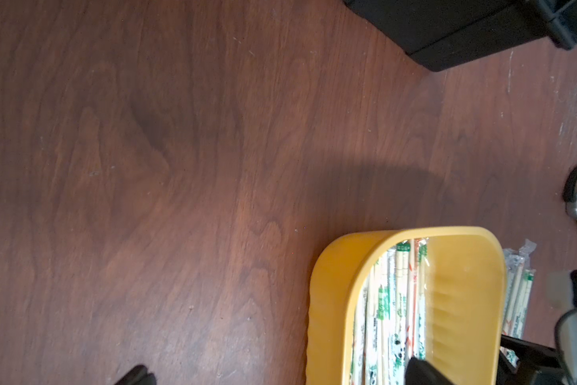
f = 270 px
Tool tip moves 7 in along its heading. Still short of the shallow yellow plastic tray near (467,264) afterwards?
no
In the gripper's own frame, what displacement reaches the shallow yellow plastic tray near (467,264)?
You'd move 16.4 cm right, 5.5 cm down and 13.1 cm forward.
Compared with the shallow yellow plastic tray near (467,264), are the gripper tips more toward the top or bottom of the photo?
The gripper tips are nearer the bottom of the photo than the shallow yellow plastic tray near (467,264).
